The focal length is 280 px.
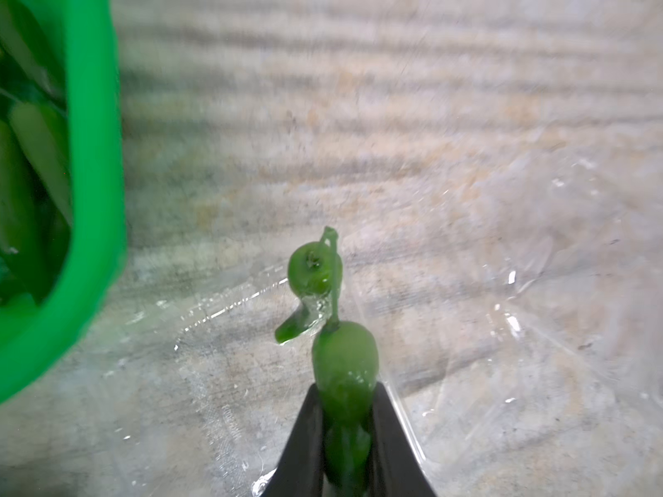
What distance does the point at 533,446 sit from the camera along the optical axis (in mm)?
245

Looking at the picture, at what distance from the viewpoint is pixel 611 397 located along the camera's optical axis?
0.266 m

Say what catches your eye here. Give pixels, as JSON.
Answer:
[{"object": "small green pepper", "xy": [344, 365]}]

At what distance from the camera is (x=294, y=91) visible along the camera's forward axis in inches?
9.17

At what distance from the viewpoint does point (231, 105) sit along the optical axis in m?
0.222

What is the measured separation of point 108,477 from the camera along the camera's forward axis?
0.615 ft

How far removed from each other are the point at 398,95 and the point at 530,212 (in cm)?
17.1

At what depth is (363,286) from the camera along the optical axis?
9.02 inches

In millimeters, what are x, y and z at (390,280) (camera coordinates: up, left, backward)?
(-25, -50, -234)

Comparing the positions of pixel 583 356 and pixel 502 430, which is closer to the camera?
pixel 502 430

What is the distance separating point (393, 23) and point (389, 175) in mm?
141

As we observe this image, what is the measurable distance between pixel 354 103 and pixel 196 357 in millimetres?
227

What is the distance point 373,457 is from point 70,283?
12.1 centimetres

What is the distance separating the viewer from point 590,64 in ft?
1.001

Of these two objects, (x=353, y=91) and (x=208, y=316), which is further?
(x=353, y=91)

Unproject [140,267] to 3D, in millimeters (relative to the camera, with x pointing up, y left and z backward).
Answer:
(-12, 131, -201)

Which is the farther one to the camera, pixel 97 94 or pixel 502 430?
pixel 502 430

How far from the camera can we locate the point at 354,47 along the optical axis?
24.7 cm
